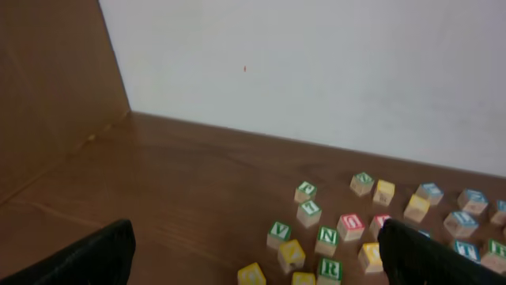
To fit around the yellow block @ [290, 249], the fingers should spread 3.0 centimetres.
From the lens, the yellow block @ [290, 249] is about 37.9 centimetres away.
